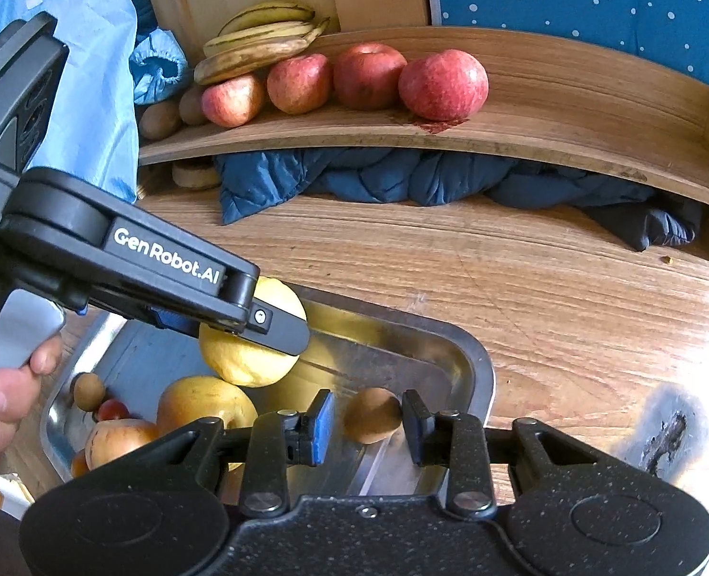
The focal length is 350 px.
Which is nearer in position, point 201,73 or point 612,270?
point 612,270

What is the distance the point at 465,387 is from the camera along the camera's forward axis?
167 mm

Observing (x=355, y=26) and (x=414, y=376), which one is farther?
(x=355, y=26)

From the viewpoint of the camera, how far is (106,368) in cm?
22.8

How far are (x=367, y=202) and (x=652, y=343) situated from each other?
24.8 centimetres

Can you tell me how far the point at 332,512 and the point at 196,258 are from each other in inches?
3.29

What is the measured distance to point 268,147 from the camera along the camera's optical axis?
0.294 metres

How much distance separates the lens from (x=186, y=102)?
0.341 metres

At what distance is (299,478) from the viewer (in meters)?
0.158

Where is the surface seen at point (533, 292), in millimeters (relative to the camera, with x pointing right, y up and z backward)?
(115, -2, -209)

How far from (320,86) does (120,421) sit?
298 mm

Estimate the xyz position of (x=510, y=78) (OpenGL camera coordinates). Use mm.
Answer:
(138, 194, -260)

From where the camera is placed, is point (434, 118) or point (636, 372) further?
point (434, 118)

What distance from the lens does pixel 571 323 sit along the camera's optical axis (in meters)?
0.187

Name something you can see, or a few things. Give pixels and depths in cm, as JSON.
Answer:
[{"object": "small brown fruit", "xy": [371, 413], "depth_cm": 15.4}, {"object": "wooden table", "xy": [554, 295], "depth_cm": 20.3}, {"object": "blue quilted jacket", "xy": [388, 175], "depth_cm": 28.4}, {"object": "raised wooden shelf", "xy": [554, 127], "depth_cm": 22.5}]

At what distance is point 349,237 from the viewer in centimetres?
27.6

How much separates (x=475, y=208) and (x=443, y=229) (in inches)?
1.50

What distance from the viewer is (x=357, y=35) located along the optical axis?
11.01 inches
